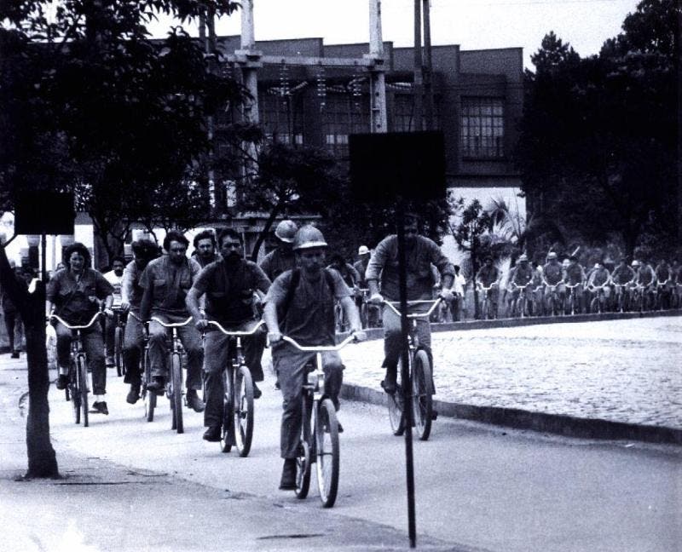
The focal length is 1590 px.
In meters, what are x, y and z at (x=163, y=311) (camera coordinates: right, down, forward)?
(-1.70, 0.34, 15.23)

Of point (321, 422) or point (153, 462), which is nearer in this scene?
point (321, 422)

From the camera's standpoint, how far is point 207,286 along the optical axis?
13141 mm

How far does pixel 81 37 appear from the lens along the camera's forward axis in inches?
426

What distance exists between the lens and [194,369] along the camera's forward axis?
49.8 feet

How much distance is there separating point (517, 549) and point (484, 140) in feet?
197

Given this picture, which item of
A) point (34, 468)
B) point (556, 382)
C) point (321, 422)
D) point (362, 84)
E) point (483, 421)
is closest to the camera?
point (321, 422)

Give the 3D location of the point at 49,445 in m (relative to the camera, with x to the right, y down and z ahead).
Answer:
(-2.07, 1.21, 11.33)

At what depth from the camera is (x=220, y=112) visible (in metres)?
11.9

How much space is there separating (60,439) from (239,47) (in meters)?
38.8

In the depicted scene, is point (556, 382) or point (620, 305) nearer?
point (556, 382)

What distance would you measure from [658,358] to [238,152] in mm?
21274

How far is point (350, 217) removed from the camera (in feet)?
134

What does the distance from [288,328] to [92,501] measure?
1646mm

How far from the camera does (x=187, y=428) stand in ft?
49.7

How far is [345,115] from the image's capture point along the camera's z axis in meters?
63.6

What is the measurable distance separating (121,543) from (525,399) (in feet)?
23.2

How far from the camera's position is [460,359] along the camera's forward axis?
21781mm

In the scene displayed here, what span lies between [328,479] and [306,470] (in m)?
0.33

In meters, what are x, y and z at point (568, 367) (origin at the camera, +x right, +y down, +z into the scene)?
(2.72, 1.10, 19.06)

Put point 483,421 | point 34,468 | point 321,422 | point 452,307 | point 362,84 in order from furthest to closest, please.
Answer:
point 362,84 → point 452,307 → point 483,421 → point 34,468 → point 321,422

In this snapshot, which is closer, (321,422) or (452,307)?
(321,422)

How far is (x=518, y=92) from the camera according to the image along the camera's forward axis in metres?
67.2
